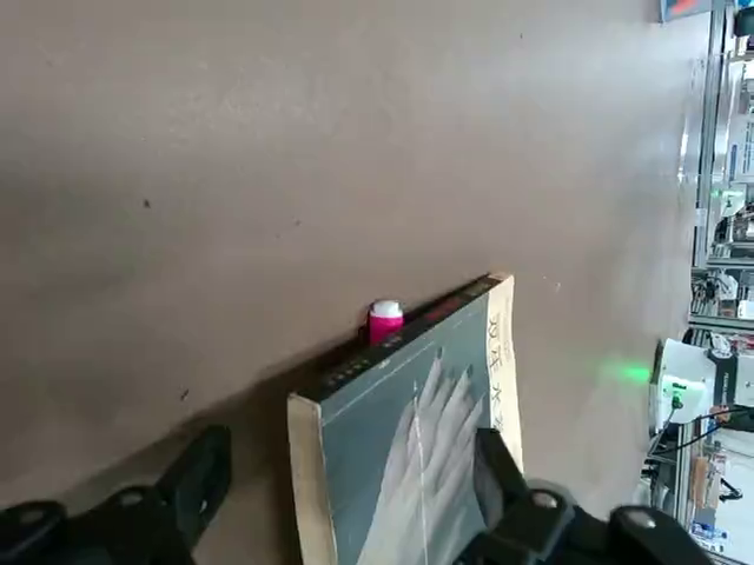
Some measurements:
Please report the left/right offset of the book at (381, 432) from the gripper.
Right 0.3in
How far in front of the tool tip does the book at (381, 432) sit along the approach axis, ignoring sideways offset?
0.7in
